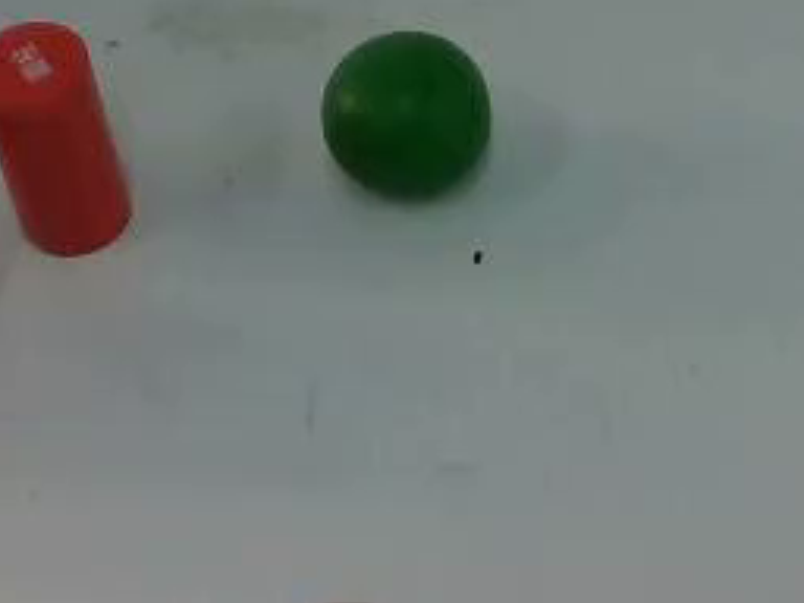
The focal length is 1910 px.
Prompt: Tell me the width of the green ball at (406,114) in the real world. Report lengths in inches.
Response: 1.7 inches.

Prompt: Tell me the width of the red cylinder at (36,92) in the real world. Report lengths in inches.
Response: 1.0 inches.

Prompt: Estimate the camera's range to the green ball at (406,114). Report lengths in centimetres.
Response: 48.4 centimetres.

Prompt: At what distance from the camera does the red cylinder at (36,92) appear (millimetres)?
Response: 456 millimetres.

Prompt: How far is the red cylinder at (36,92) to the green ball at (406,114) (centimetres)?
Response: 9.1 centimetres.

